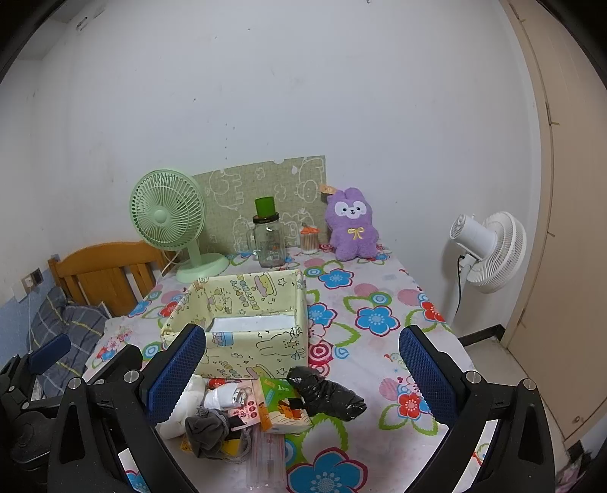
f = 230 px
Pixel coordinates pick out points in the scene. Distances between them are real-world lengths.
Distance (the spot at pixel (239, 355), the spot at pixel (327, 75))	29.5 in
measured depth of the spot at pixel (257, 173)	26.6 in
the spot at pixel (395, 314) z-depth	15.7 in
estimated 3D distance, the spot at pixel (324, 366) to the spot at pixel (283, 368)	2.6 in
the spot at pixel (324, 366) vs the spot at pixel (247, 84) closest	the spot at pixel (324, 366)
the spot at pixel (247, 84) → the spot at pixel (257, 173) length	11.7 in
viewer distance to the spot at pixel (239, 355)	10.8 in
